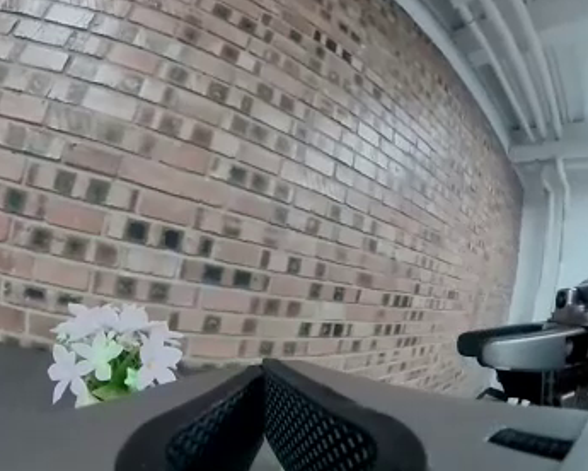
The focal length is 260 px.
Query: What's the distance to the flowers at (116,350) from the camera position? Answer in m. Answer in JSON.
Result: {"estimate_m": 0.246}
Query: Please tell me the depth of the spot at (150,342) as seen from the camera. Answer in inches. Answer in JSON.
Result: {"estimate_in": 10.8}
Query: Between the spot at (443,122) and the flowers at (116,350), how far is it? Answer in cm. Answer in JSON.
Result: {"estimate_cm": 153.6}
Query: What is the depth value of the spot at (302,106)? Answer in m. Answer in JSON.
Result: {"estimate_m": 0.687}
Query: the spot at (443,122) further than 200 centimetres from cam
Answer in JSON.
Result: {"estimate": false}
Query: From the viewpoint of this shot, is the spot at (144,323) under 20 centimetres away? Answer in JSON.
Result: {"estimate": false}
